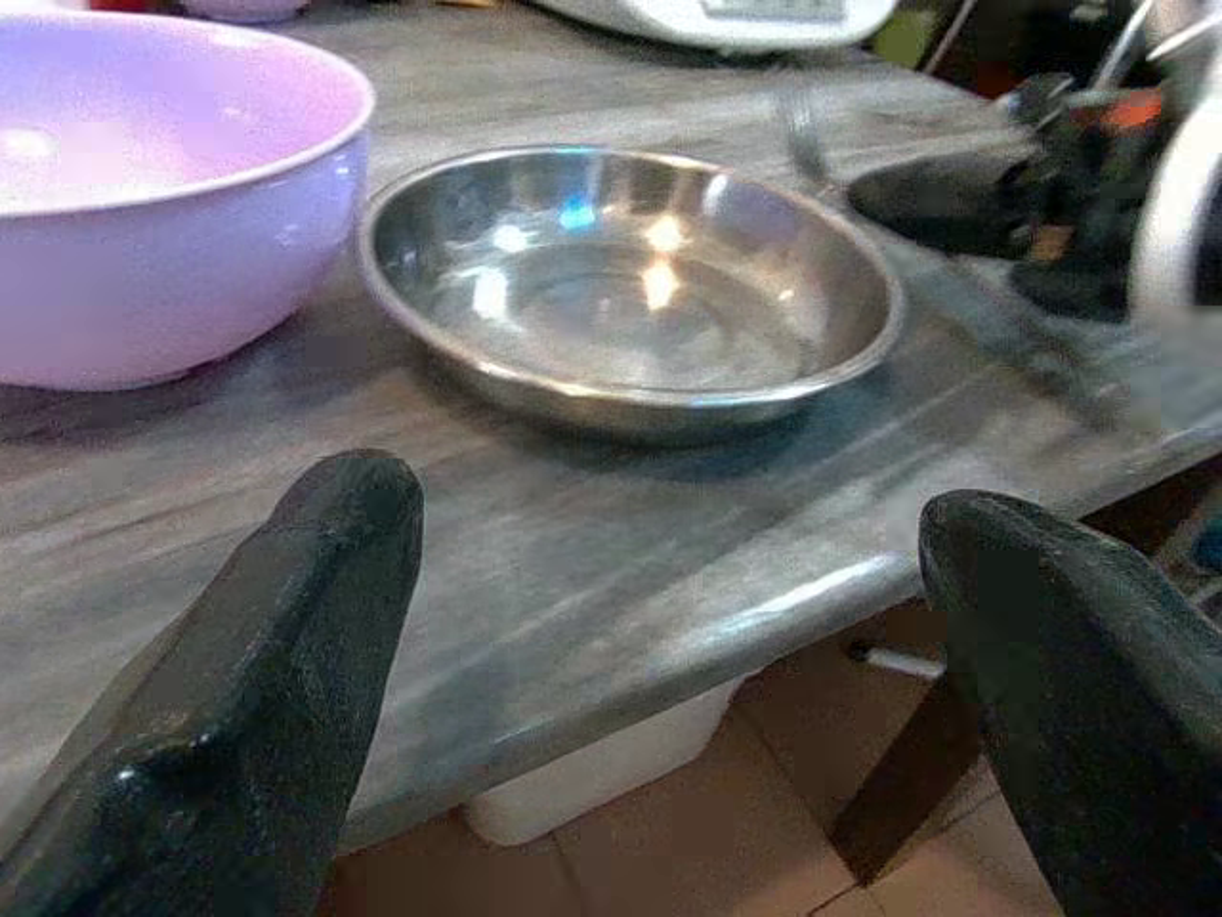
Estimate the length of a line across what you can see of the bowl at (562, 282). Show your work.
Real size: about 14.0 cm
Endpoints: (362, 249), (895, 338)
Size in the image = sqrt((895 - 362)^2 + (338 - 249)^2) = 540 px
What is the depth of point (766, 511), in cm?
19.0
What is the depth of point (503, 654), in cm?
15.1
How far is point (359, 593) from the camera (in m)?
0.077
